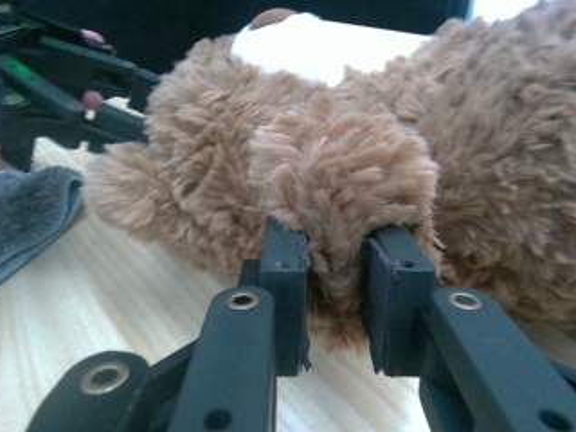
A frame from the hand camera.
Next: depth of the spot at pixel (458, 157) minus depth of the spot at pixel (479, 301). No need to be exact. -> The range offset of the spot at pixel (458, 157) beyond the spot at pixel (479, 301) is 6 centimeters.
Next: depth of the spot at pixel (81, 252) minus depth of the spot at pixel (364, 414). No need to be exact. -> The range offset of the spot at pixel (81, 252) beyond the spot at pixel (364, 414) is 10 centimeters.
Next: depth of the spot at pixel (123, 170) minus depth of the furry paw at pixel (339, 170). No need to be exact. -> The range offset of the spot at pixel (123, 170) beyond the furry paw at pixel (339, 170) is 6 centimeters.
